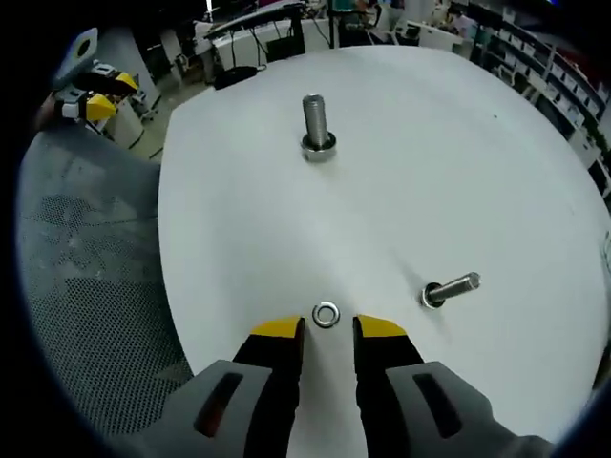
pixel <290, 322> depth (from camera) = 3.8 inches
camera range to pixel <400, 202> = 6.7 inches
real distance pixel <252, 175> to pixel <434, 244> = 7.4 inches
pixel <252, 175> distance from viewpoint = 7.9 inches
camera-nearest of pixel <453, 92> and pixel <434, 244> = pixel <434, 244>
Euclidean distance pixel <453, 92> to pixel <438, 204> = 13.4 inches
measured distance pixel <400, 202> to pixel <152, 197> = 12.6 inches
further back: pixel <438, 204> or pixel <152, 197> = pixel <152, 197>
